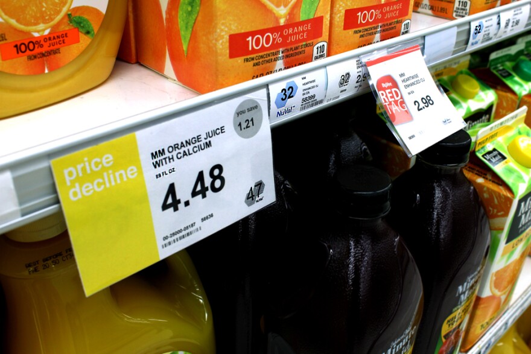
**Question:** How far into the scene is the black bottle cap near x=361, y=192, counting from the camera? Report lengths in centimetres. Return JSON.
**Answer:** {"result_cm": 54.8}

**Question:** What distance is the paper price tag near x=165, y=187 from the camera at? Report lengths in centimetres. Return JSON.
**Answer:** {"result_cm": 45.4}

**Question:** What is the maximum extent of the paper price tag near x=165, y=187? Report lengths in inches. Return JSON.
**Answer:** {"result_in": 5.2}

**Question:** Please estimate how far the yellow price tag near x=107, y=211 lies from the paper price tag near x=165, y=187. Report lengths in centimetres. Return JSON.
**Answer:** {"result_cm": 3.9}

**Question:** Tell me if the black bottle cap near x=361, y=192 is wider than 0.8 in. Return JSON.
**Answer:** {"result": true}

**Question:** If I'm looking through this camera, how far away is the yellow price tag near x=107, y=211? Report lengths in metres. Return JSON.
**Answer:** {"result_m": 0.434}

